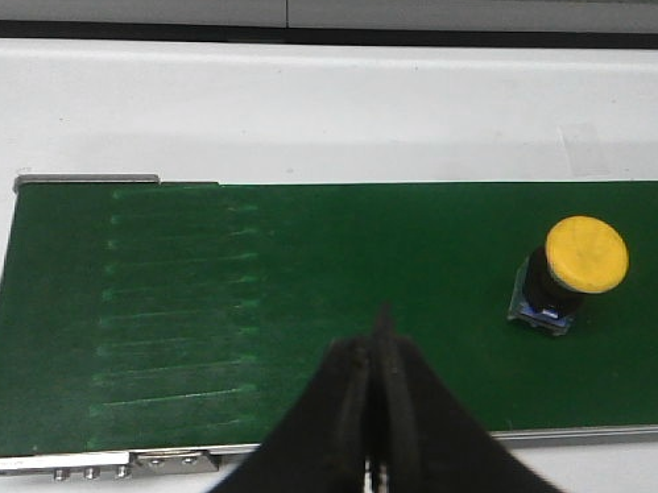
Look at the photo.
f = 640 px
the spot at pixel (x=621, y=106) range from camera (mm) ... 505
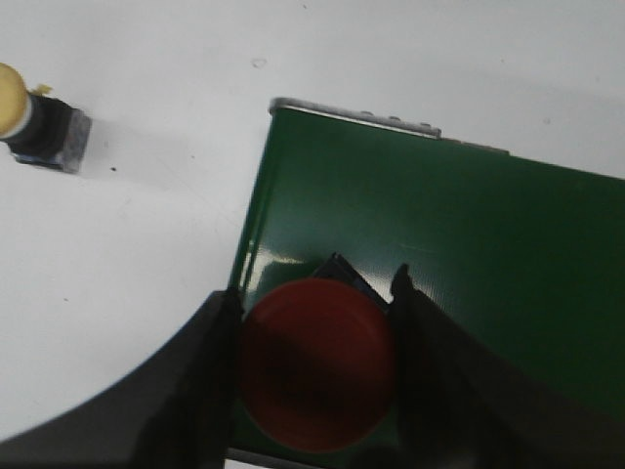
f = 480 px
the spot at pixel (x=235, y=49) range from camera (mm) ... 299
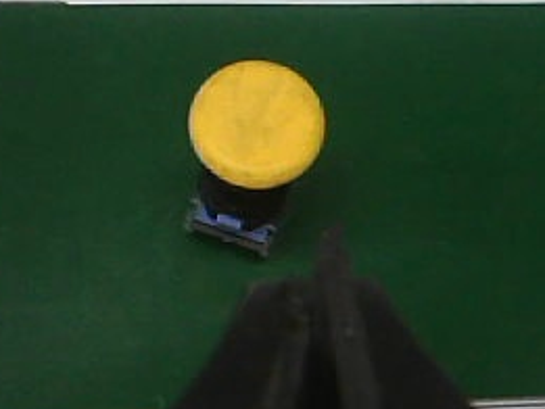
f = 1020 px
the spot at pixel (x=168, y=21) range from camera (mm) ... 375
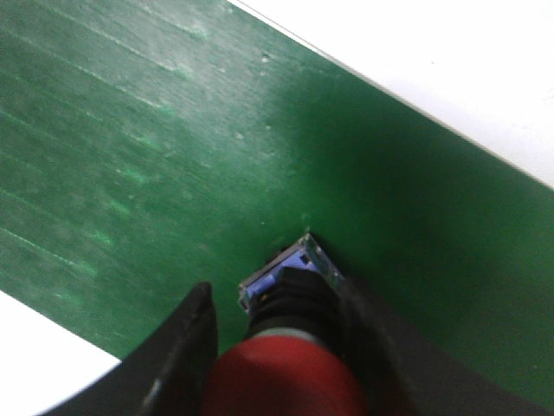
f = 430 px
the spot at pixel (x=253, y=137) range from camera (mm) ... 154
